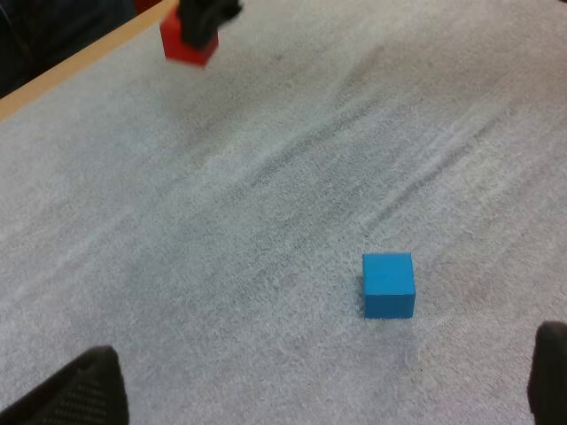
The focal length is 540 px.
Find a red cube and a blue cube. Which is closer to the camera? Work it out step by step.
Red cube: at (178, 48), depth ≈ 49.9 cm
Blue cube: at (389, 283), depth ≈ 39.9 cm
Compare the depths: 39.9 < 49.9
Closer: blue cube
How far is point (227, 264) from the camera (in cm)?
47.6
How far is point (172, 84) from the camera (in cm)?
63.5
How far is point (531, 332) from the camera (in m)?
0.397
